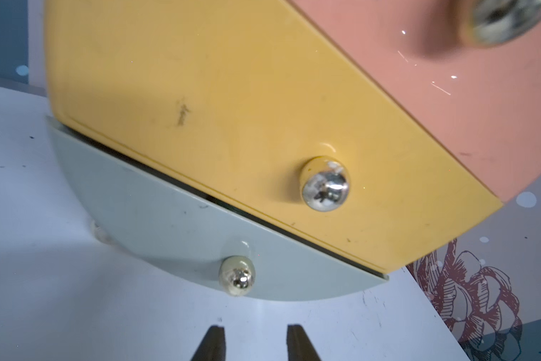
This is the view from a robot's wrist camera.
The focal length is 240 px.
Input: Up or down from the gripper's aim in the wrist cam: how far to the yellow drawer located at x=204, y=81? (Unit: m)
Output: 0.085m up
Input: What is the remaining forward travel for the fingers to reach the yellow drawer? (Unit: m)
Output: 0.014m
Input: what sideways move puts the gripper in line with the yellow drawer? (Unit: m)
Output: 0.016m left
